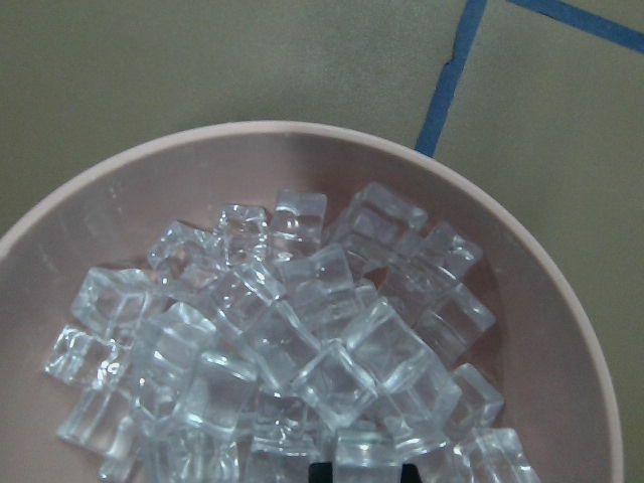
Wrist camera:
How far should the jaws open to grab the ice at [298, 215]? Tell me briefly.

That'd be about 21 mm.

Depth reading at the ice at [298, 215]? Tell me briefly.

It's 181 mm away.

What depth does the camera see the bowl at? Tell me briefly.

About 159 mm.

